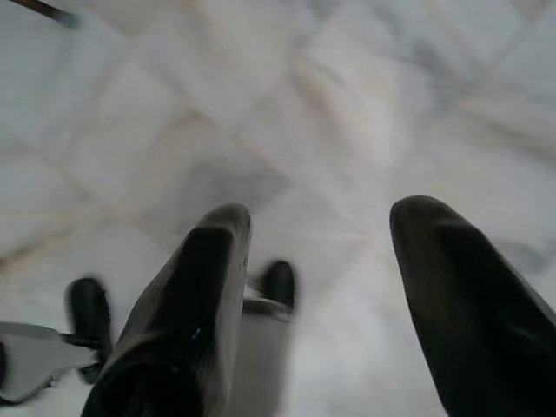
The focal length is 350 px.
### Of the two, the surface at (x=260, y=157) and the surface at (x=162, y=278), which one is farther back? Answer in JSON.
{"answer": "surface at (x=260, y=157)"}

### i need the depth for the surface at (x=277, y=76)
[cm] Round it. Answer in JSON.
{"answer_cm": 65}

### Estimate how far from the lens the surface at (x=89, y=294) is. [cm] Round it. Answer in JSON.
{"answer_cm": 59}

